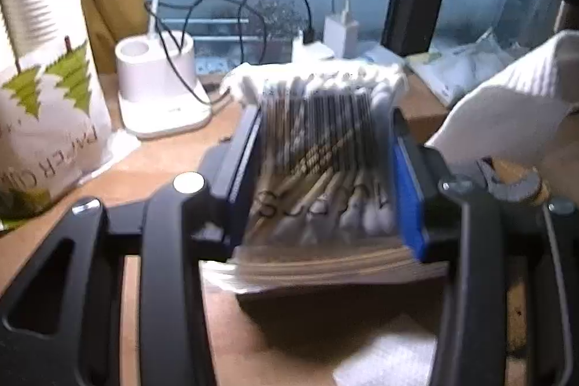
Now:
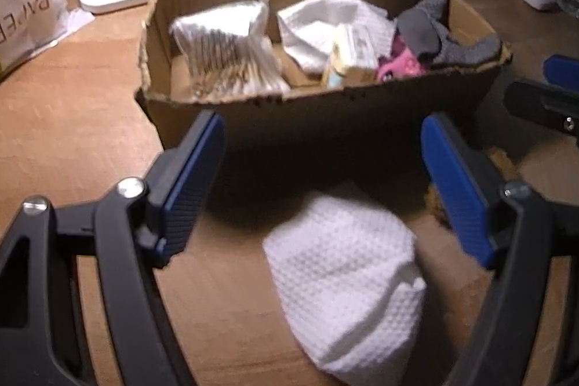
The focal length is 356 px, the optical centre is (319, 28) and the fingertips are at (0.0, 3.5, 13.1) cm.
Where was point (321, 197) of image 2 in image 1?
[382, 336]
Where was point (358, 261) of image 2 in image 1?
out of view
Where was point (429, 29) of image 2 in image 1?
[476, 169]
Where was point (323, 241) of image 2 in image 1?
[386, 372]
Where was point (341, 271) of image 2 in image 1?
out of view
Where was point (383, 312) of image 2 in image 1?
out of view
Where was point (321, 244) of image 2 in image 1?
[385, 375]
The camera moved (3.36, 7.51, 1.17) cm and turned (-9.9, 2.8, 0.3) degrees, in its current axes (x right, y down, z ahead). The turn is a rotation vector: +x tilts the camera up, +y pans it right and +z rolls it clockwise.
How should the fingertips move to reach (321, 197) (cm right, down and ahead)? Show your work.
Same point in image 1: (382, 336)
Lens distortion: too large to triangulate
Estimated depth ≈ 19.3 cm
Right of the camera ≈ 0.1 cm
Down from the camera ≈ 10.0 cm
Offset = (right, down, depth) - fingertips = (0.1, 10.0, 19.3) - (0.0, 3.5, 13.1) = (0.1, 6.5, 6.2) cm
Between the fingers? no
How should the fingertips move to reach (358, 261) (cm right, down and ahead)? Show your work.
Same point in image 1: out of view, so can't triangulate
Estimated depth ≈ 15.0 cm
Right of the camera ≈ 1.9 cm
Down from the camera ≈ 11.7 cm
Offset = (right, down, depth) - fingertips = (1.9, 11.7, 15.0) - (0.0, 3.5, 13.1) = (1.9, 8.2, 1.9) cm
Between the fingers? no
